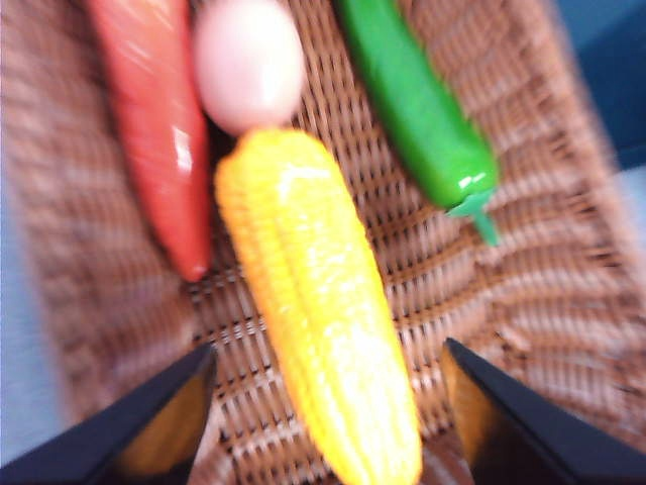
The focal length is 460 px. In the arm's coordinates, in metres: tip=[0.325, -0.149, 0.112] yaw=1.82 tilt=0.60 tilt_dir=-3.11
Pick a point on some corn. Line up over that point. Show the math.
Corn: at (318, 314)
Spot straight below the gripper: (320, 352)
Error right in the picture: about -0.001 m
Error up in the picture: about 0.012 m
Picture right, in the arm's axes = (cos(yaw), sin(yaw)) = (cos(1.82), sin(1.82)) = (-0.247, 0.969)
Picture up, in the arm's axes = (-sin(yaw), cos(yaw)) = (-0.969, -0.247)
Move = error right * picture right + error up * picture up = -0.001 * (-0.247, 0.969) + 0.012 * (-0.969, -0.247) = (-0.011, -0.004) m
Target = tip + move = (0.325, -0.149) + (-0.011, -0.004) = (0.314, -0.153) m
Length of the move = sqrt((-0.011)^2 + (-0.004)^2) = 0.012 m
Lined up before moving (within 0.02 m)? 0.012 < 0.02, so yes
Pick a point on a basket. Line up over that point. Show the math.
Basket: at (524, 303)
Spot straight below the gripper: (320, 352)
Error right in the picture: about 0.093 m
Error up in the picture: about 0.020 m
Picture right, in the arm's axes = (cos(yaw), sin(yaw)) = (cos(1.82), sin(1.82)) = (-0.247, 0.969)
Picture up, in the arm's axes = (-sin(yaw), cos(yaw)) = (-0.969, -0.247)
Move = error right * picture right + error up * picture up = 0.093 * (-0.247, 0.969) + 0.020 * (-0.969, -0.247) = (-0.042, 0.085) m
Target = tip + move = (0.325, -0.149) + (-0.042, 0.085) = (0.283, -0.064) m
Length of the move = sqrt((-0.042)^2 + 0.085^2) = 0.095 m
Lined up before moving (within 0.02 m)? 0.095 >= 0.02, so no
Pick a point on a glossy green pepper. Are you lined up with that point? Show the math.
Glossy green pepper: at (419, 106)
Spot straight below the gripper: (320, 352)
Error right in the picture: about 0.042 m
Error up in the picture: about 0.099 m
Picture right, in the arm's axes = (cos(yaw), sin(yaw)) = (cos(1.82), sin(1.82)) = (-0.247, 0.969)
Picture up, in the arm's axes = (-sin(yaw), cos(yaw)) = (-0.969, -0.247)
Move = error right * picture right + error up * picture up = 0.042 * (-0.247, 0.969) + 0.099 * (-0.969, -0.247) = (-0.106, 0.016) m
Target = tip + move = (0.325, -0.149) + (-0.106, 0.016) = (0.219, -0.133) m
Length of the move = sqrt((-0.106)^2 + 0.016^2) = 0.107 m
Lined up (within 0.02 m)? 0.107 >= 0.02, so no
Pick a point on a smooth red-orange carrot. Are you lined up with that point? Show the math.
Smooth red-orange carrot: at (157, 131)
Spot straight below the gripper: (320, 352)
Error right in the picture: about -0.059 m
Error up in the picture: about 0.079 m
Picture right, in the arm's axes = (cos(yaw), sin(yaw)) = (cos(1.82), sin(1.82)) = (-0.247, 0.969)
Picture up, in the arm's axes = (-sin(yaw), cos(yaw)) = (-0.969, -0.247)
Move = error right * picture right + error up * picture up = -0.059 * (-0.247, 0.969) + 0.079 * (-0.969, -0.247) = (-0.062, -0.077) m
Target = tip + move = (0.325, -0.149) + (-0.062, -0.077) = (0.263, -0.226) m
Length of the move = sqrt((-0.062)^2 + (-0.077)^2) = 0.099 m
Lined up (within 0.02 m)? 0.099 >= 0.02, so no
